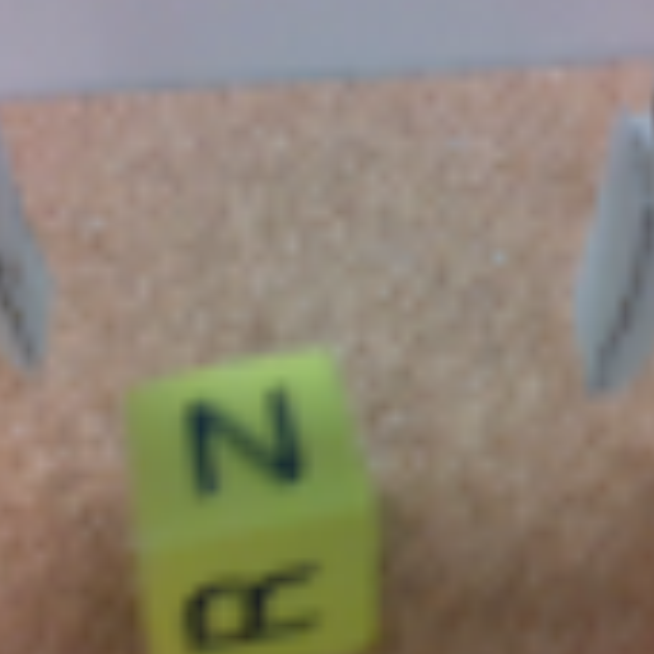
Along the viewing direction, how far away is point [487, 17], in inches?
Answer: 13.0
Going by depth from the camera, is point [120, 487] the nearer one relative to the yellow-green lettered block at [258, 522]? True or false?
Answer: False.
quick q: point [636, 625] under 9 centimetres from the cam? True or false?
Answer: False.
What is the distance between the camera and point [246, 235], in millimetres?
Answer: 274
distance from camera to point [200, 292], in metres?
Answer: 0.259
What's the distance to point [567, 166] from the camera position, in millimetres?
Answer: 290
